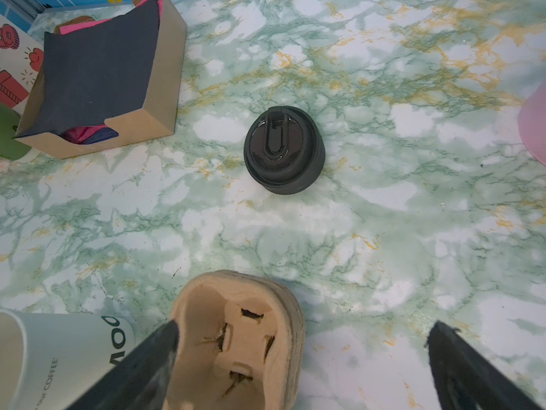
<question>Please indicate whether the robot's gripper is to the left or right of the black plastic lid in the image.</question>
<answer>right</answer>
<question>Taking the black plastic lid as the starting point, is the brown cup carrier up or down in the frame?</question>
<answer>down</answer>
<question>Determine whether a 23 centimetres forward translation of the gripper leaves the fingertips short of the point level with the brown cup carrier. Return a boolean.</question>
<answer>false</answer>
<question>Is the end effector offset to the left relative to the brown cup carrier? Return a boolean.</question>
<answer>false</answer>
